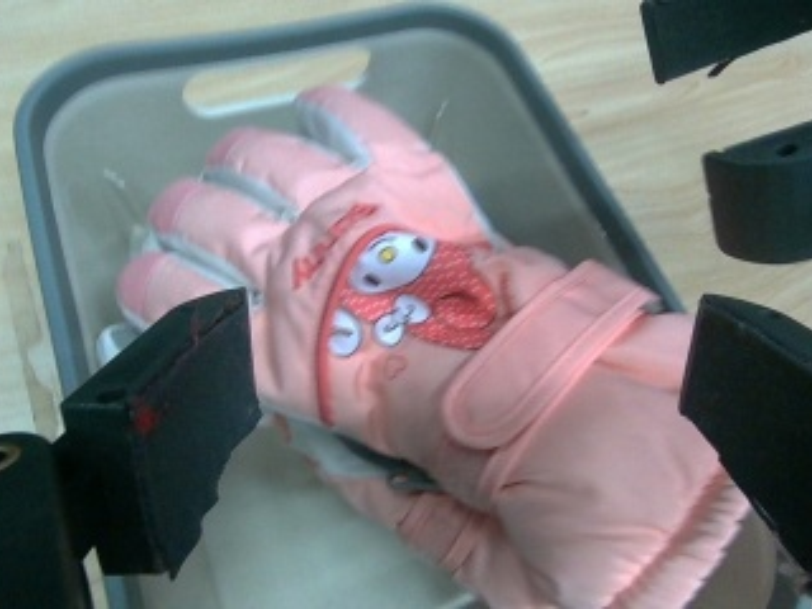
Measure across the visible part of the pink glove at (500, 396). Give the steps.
Real size ≈ 18.3 cm
Edge pixels: (197, 180), (721, 555)
Size in pixels = √((721 − 197)² + (555 − 180)²) = 644 px
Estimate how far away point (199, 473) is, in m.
0.077
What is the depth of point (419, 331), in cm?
15.1
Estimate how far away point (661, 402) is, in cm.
11.7
